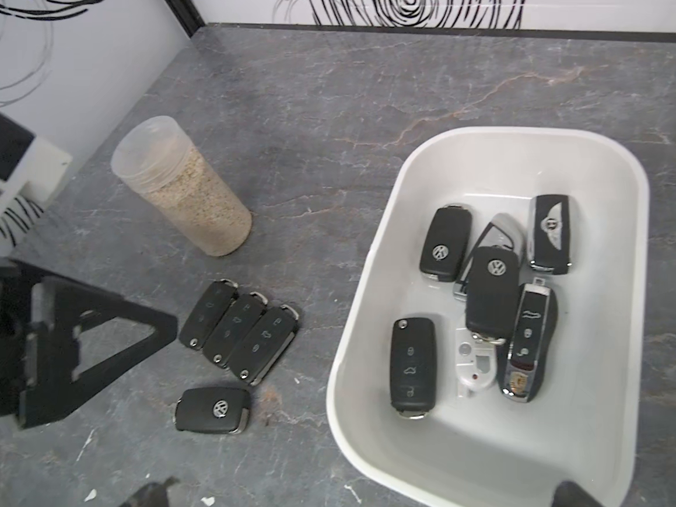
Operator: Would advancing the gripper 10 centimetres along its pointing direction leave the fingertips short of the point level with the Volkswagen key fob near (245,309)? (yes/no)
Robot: yes
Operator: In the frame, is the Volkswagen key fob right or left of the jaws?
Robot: left
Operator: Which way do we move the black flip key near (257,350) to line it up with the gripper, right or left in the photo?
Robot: right
